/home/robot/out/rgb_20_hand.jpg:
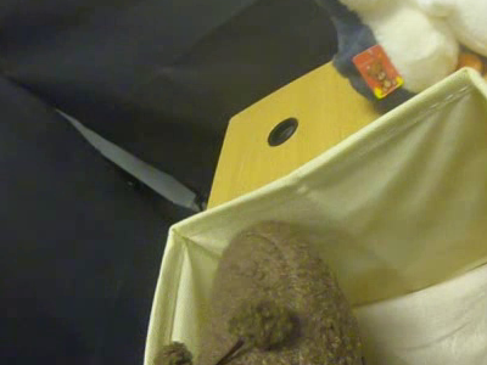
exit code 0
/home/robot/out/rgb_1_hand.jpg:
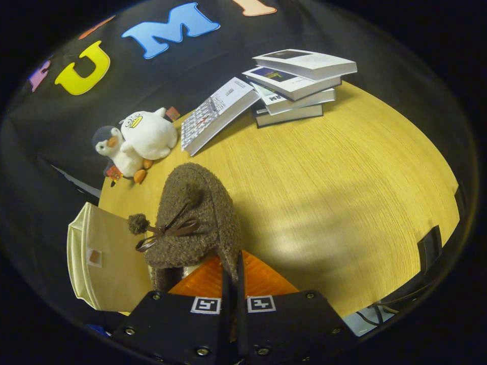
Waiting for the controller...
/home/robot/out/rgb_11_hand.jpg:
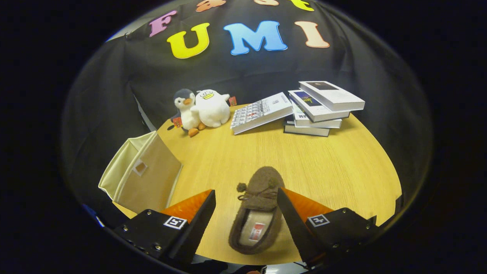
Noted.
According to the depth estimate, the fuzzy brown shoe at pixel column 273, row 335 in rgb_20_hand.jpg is 137 mm from the camera.
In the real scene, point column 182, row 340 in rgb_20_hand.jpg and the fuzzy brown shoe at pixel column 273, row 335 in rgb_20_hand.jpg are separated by 73 mm, point to point.
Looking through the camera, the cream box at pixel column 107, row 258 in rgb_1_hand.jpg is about 197 mm away.
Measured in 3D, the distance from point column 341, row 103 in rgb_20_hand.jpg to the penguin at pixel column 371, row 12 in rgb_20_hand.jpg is 207 mm.
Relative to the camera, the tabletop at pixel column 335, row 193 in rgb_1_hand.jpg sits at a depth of 248 mm.
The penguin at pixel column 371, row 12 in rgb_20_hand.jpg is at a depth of 335 mm.
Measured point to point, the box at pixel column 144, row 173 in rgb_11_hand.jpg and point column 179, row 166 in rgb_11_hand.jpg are 166 mm apart.
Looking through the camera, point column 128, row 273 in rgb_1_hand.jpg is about 223 mm away.
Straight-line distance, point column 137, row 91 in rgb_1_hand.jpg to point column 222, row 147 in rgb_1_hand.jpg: 571 mm.
